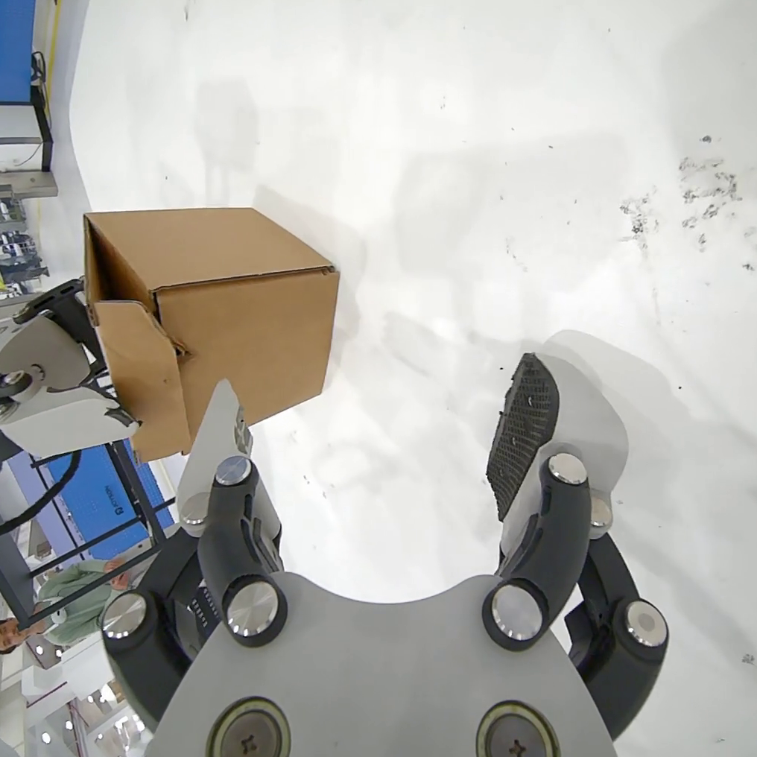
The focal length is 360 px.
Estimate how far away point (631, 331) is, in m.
0.097
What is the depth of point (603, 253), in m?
0.096
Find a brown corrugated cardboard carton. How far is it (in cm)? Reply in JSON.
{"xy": [194, 297], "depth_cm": 12.4}
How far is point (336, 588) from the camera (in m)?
0.301
